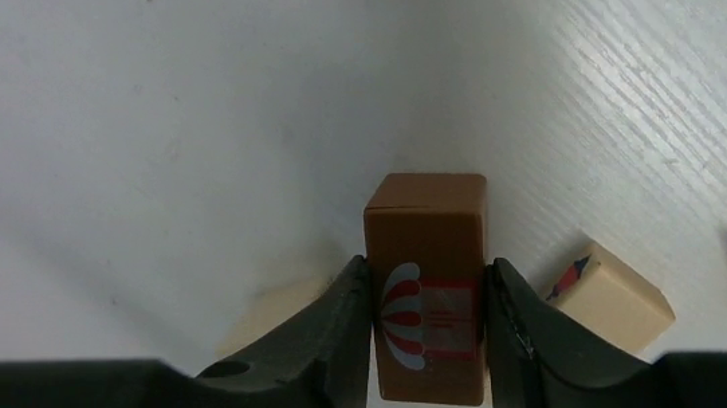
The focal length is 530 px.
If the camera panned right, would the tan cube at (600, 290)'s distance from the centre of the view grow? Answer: no
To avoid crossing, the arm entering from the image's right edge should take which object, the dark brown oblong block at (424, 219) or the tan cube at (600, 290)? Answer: the tan cube
